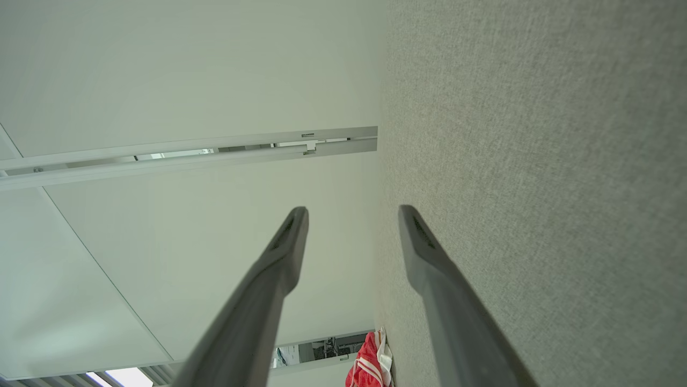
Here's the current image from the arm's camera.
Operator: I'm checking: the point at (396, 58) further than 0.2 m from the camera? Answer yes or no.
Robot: yes
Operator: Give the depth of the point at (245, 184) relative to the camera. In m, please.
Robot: 0.799
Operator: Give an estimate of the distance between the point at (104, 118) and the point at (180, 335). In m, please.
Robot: 0.896
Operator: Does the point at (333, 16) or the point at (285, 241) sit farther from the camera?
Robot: point at (333, 16)
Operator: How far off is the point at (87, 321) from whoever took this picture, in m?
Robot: 0.958
